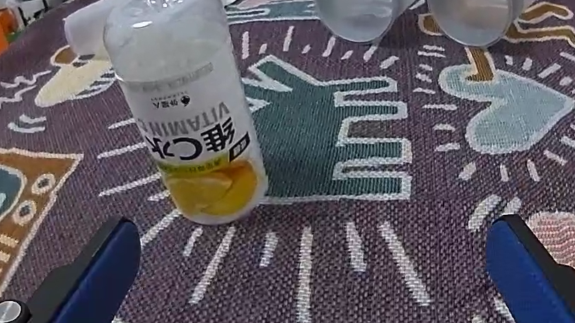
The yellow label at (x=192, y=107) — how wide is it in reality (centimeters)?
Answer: 5.6 centimeters
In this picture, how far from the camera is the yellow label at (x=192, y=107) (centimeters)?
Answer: 19.8 centimeters
